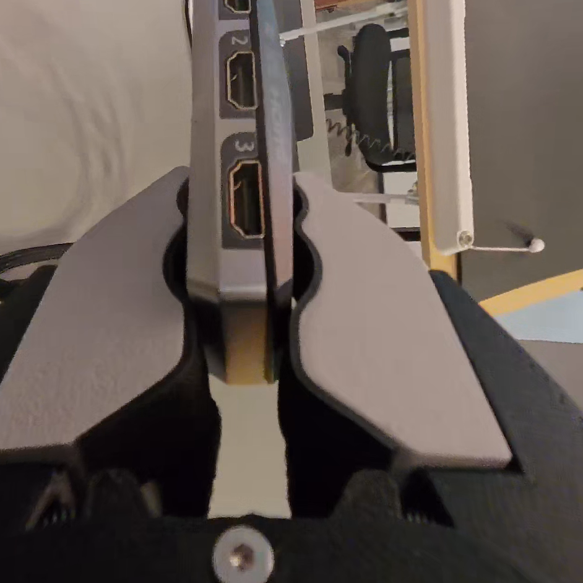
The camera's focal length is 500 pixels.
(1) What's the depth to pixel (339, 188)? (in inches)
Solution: 137.8 inches
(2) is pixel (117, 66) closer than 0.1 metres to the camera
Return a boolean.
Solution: false
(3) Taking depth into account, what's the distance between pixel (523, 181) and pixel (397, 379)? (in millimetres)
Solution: 370 millimetres
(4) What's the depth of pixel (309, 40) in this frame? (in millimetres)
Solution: 591 millimetres
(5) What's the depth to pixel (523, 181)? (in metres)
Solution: 0.394 metres
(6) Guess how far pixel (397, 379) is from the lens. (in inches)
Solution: 3.0 inches
